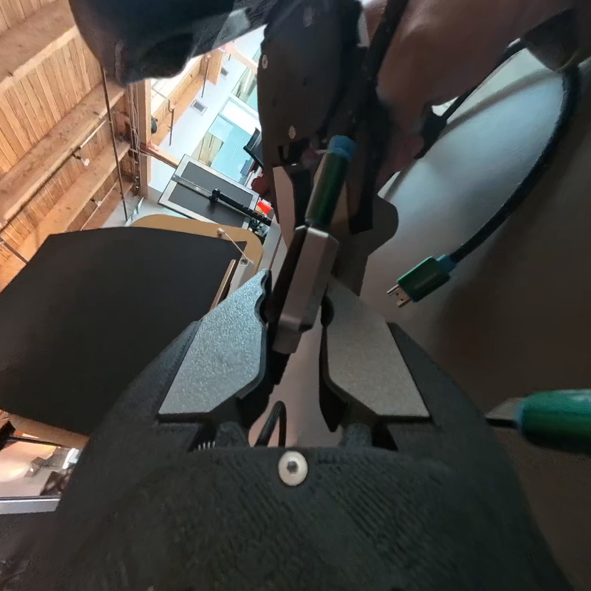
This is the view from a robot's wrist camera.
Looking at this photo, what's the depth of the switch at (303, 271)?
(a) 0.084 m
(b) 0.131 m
(a)
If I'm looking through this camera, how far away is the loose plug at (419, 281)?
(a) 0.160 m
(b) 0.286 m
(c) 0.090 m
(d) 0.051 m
(a)
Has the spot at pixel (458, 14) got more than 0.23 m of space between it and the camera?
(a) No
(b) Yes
(a)
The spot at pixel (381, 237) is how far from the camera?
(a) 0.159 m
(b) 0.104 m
(a)
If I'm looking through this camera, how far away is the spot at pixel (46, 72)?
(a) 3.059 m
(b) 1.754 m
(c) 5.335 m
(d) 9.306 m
(a)
